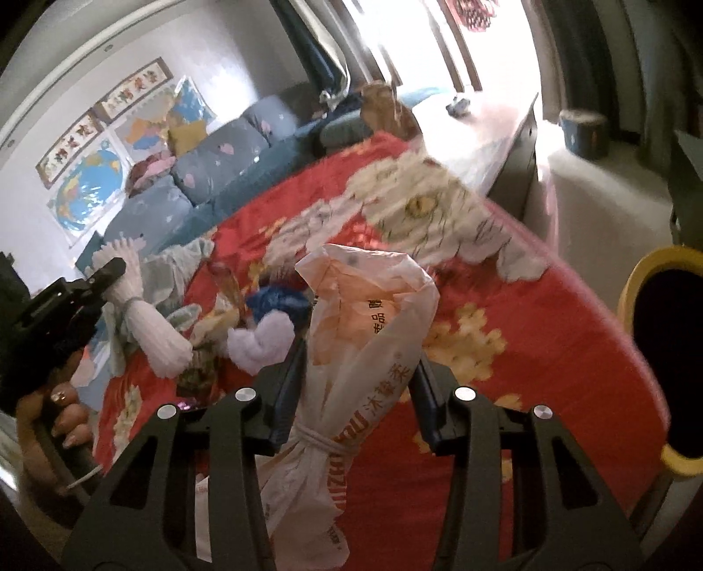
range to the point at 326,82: 2.09 m
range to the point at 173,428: 0.05 m
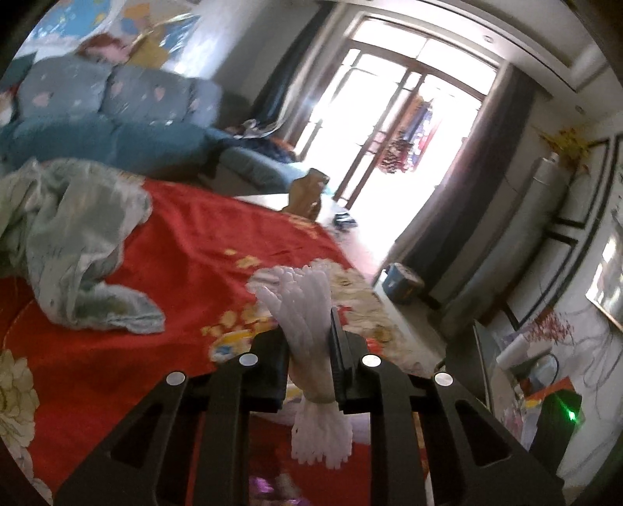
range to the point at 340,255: 0.62 m
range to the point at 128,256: 0.27 m
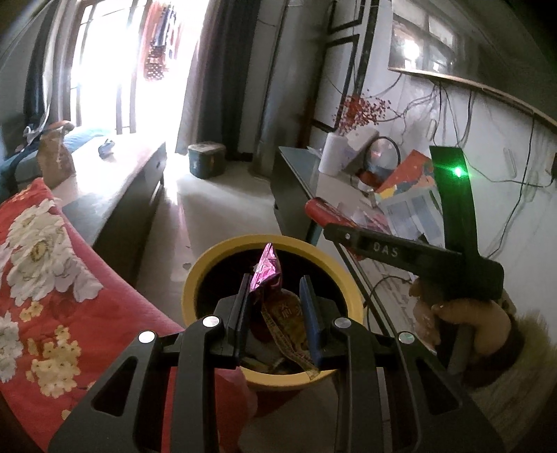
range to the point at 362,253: 0.15 m
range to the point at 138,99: 1.61 m
